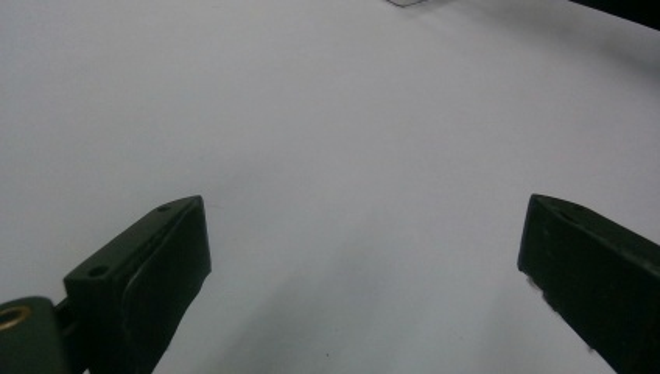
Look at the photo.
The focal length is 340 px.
Estimate the distance from the camera to the spot at pixel (280, 326). (Unit: centimetres)
13.7 centimetres.
Compare the depth of the spot at pixel (635, 290) and the spot at pixel (475, 139). Which is farther?
The spot at pixel (475, 139).
the spot at pixel (290, 17) or the spot at pixel (385, 147) nearer to camera
The spot at pixel (385, 147).
how far away is the spot at pixel (164, 14) from the camera in this shot
(Unit: centimetres)
29.9 centimetres.
What distance is the spot at pixel (399, 307) from the camera at? (Unit: centimetres)
15.0 centimetres.
